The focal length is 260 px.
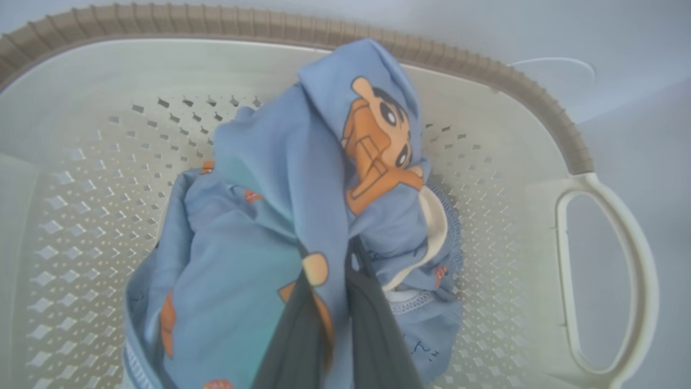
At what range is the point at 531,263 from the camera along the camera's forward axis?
0.577 feet

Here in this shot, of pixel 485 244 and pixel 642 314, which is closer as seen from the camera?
pixel 642 314

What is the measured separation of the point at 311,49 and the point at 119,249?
0.169 m

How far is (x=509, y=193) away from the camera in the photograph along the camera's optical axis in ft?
0.613

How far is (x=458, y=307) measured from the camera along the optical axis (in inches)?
7.76

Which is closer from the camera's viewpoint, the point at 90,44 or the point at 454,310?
the point at 90,44

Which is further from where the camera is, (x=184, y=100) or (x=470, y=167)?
(x=470, y=167)

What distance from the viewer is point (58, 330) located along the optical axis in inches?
4.85

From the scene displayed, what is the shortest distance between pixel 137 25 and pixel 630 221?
24.9 centimetres

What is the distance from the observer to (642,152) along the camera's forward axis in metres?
0.287

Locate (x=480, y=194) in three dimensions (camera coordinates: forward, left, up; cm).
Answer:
(21.0, -10.6, 1.2)

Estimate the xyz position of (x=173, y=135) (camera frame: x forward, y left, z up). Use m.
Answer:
(0.170, 0.114, 0.049)

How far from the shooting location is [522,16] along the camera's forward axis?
133 millimetres

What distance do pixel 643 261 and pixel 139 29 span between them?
0.840 feet

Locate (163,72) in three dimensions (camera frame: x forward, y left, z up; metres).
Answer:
(0.128, 0.092, 0.069)

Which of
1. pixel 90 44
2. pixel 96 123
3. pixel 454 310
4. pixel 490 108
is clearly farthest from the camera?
pixel 454 310

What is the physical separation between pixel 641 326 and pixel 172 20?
0.258m

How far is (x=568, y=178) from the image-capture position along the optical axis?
0.149 metres

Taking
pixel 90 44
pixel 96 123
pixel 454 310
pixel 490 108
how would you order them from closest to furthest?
pixel 90 44 → pixel 96 123 → pixel 490 108 → pixel 454 310

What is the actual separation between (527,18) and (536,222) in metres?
0.120

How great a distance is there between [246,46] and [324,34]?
0.126 feet

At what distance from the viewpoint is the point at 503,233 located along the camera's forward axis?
0.197 m

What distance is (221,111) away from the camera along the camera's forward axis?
16.5cm
